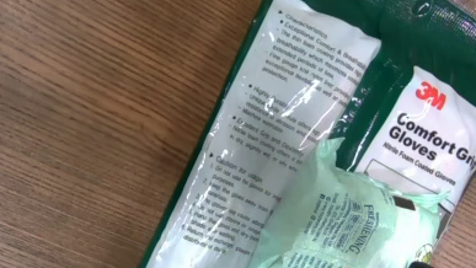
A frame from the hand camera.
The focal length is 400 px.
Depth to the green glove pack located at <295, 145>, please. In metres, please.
~0.186 metres

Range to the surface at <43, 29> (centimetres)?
~16.4 centimetres

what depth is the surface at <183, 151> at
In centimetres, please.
~18.1 centimetres

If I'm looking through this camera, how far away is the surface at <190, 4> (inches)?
~7.0 inches

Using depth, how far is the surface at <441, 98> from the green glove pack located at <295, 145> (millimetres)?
~73 millimetres

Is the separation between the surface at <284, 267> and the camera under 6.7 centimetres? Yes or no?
No

